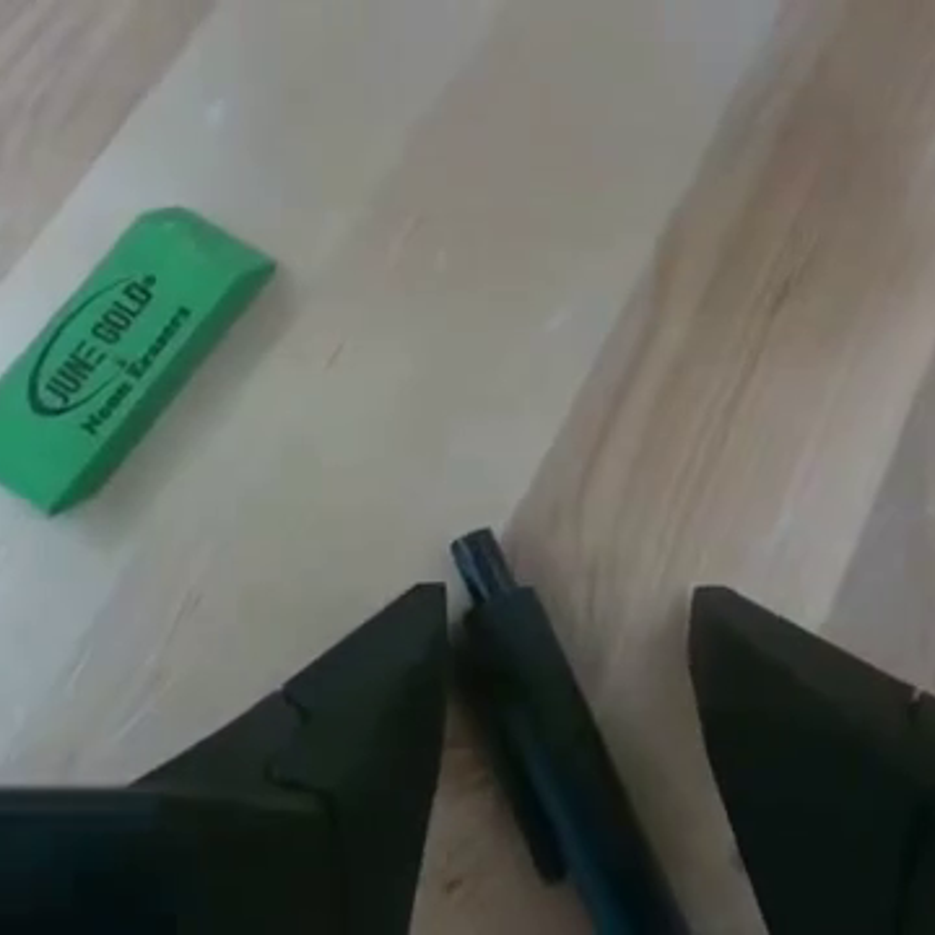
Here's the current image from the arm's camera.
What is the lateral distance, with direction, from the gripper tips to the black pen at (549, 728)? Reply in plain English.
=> With respect to the gripper tips, the lateral displacement of the black pen at (549, 728) is 0.5 centimeters to the left.
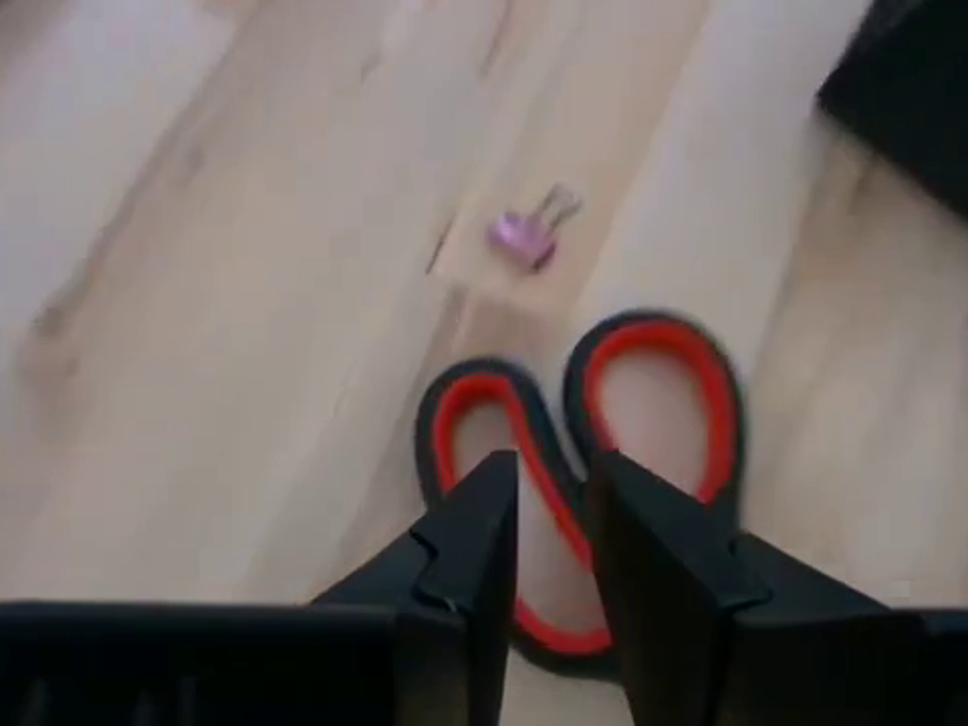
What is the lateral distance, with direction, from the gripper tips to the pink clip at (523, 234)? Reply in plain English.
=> With respect to the gripper tips, the lateral displacement of the pink clip at (523, 234) is 0.3 centimeters to the left.
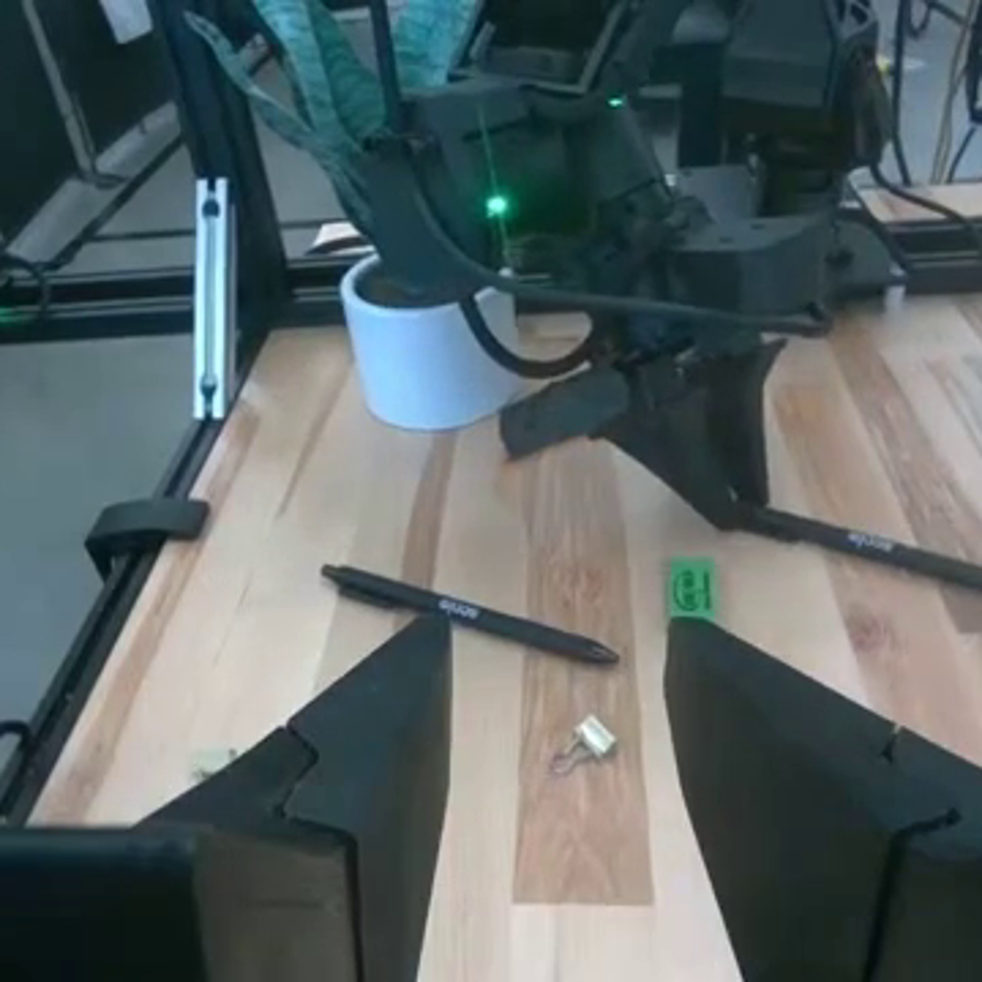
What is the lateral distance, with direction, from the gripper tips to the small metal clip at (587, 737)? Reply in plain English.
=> With respect to the gripper tips, the lateral displacement of the small metal clip at (587, 737) is 3.1 centimeters to the right.
